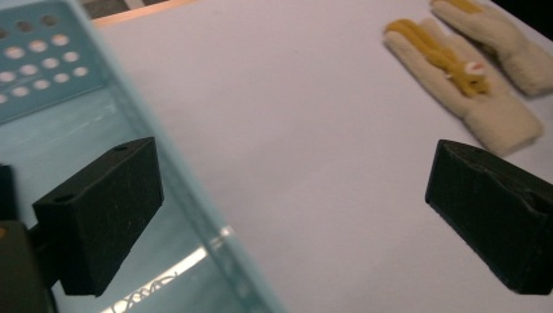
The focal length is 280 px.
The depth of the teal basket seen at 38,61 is 21.7 centimetres.
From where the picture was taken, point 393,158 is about 26.9 centimetres away.
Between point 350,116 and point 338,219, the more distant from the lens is point 350,116.
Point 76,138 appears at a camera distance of 23.1 centimetres.
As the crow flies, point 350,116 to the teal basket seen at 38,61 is 27.0 centimetres.
